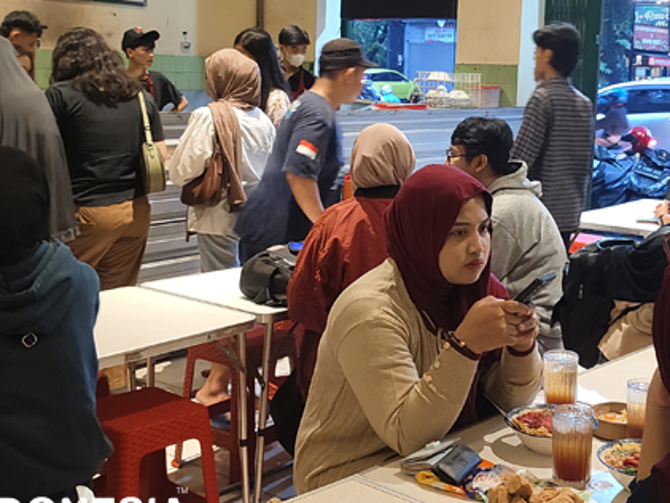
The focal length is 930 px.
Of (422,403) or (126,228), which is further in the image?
(126,228)

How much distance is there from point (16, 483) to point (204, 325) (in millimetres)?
992

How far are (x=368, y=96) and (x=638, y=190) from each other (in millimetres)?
2283

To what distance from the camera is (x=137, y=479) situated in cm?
262

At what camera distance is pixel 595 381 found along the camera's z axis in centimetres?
248

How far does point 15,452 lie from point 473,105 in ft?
17.4

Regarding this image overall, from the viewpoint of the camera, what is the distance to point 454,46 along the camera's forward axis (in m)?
7.54

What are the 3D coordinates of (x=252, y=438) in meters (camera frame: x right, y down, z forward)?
(-0.31, 0.70, 3.53)

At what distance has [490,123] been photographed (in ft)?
11.1

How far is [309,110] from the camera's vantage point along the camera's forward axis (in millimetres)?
3765

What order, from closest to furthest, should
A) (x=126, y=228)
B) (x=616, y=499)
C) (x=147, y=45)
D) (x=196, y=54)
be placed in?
(x=616, y=499), (x=126, y=228), (x=147, y=45), (x=196, y=54)

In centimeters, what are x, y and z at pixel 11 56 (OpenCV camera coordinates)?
(-119, -72, 339)

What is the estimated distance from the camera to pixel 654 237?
9.20 ft

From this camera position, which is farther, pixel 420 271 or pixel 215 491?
pixel 215 491

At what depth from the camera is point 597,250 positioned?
2.90m

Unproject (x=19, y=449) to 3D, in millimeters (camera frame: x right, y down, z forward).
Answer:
(-685, 429, 2051)

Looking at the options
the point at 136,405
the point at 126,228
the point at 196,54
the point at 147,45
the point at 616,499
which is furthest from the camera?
the point at 196,54

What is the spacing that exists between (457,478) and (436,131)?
4.55 m

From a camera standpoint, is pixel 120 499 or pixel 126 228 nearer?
pixel 120 499

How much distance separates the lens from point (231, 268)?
4091 millimetres

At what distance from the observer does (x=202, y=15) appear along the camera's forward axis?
788cm

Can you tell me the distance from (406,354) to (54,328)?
2.52ft

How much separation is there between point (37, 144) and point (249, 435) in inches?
52.0
